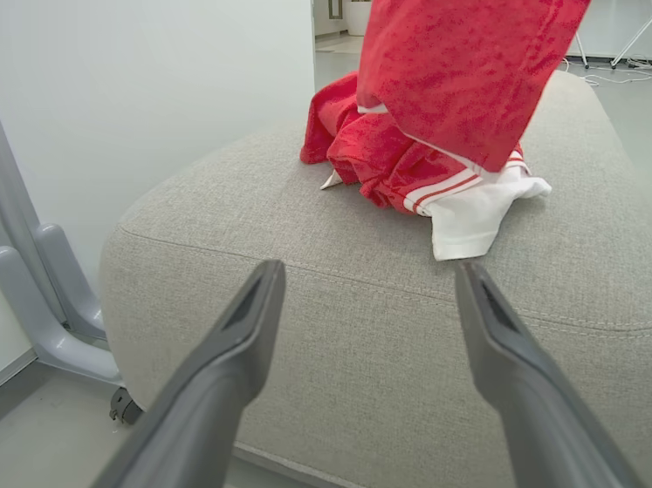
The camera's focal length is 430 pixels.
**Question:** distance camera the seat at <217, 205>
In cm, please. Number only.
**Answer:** 39.9

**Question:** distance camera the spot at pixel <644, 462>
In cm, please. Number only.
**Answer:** 26.2

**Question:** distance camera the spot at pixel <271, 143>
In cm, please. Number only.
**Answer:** 49.9

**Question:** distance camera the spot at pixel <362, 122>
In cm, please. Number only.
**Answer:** 33.7

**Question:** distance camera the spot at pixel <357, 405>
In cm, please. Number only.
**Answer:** 32.3

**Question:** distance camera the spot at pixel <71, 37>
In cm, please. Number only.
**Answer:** 60.0

